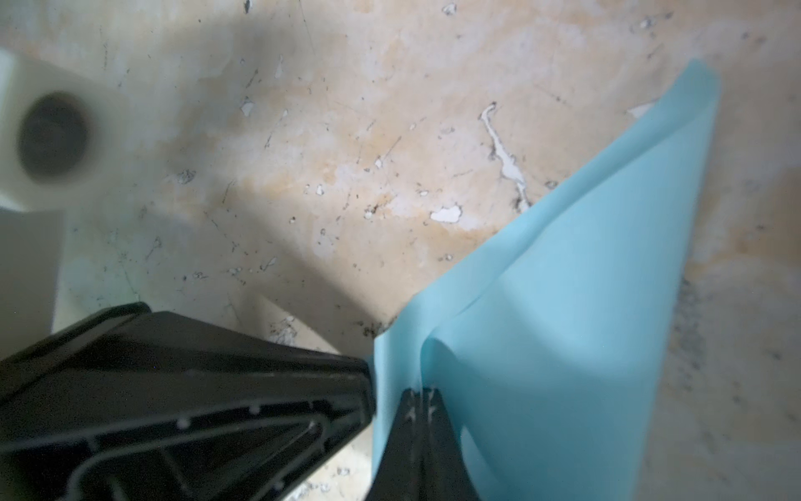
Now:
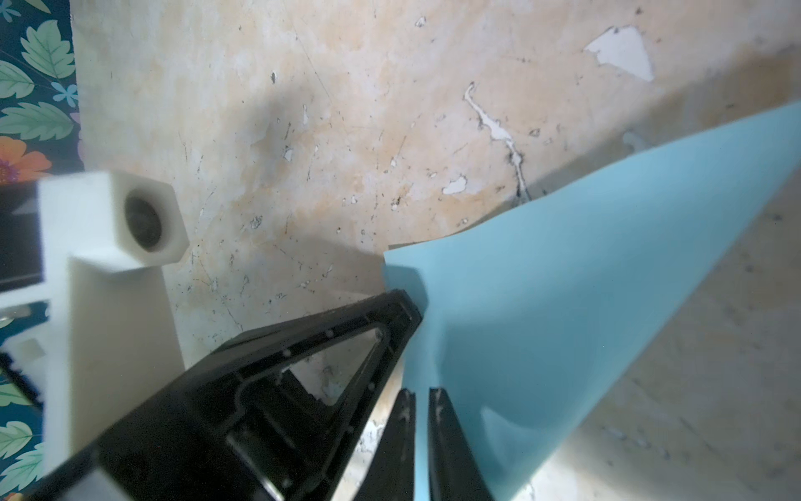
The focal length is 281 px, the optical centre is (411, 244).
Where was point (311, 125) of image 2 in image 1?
[285, 83]
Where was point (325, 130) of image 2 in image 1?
[302, 94]
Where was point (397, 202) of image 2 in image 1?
[373, 210]
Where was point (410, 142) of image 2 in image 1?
[405, 147]
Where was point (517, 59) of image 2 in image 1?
[552, 94]
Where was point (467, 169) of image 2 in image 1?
[466, 200]
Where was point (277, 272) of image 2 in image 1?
[201, 246]
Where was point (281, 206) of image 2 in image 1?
[224, 168]
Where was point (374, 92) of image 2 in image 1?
[373, 71]
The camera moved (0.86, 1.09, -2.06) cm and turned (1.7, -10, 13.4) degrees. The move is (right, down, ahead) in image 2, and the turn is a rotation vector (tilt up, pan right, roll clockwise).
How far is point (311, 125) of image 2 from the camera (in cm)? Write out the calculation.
Same point in image 1: (285, 83)
Lens distortion: small, but non-square pixels can throw off triangulation
Estimated depth ≈ 15.7 cm
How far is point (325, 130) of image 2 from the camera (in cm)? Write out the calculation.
Same point in image 1: (302, 94)
Lens distortion: small, but non-square pixels can throw off triangulation
Estimated depth ≈ 15.1 cm
